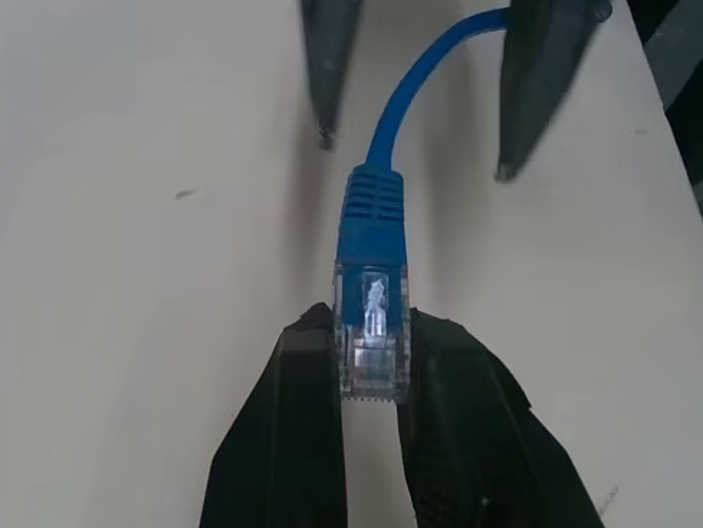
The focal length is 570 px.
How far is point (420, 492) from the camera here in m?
0.076

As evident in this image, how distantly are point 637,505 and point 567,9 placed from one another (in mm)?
109

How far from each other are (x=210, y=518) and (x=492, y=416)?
0.113 ft

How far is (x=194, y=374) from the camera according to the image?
150 mm

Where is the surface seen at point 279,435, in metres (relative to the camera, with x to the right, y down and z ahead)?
(-0.008, 0.020, 0.065)

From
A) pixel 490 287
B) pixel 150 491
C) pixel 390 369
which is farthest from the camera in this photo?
pixel 490 287

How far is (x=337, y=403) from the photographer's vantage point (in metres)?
0.071

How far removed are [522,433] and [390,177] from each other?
5.5 cm

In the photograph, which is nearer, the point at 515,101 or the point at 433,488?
the point at 433,488

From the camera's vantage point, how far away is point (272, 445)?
0.064 m

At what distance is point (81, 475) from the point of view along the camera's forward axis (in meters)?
0.134

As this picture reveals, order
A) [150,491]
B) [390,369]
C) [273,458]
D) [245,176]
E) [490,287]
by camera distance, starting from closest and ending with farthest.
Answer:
[273,458], [390,369], [150,491], [490,287], [245,176]

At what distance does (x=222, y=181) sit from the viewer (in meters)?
0.193

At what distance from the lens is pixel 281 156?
0.655 ft

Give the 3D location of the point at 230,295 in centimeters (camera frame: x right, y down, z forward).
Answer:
(-3.6, 0.9, 16.5)

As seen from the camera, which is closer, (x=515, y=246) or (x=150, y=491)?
(x=150, y=491)

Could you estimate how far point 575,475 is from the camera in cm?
6.5

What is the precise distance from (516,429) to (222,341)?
10.4 centimetres

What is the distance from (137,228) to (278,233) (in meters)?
0.047

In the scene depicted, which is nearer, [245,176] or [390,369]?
[390,369]

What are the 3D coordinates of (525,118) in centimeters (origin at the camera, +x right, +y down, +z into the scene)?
(3.2, -2.7, 10.9)

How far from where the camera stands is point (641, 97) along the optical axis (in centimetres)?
21.3
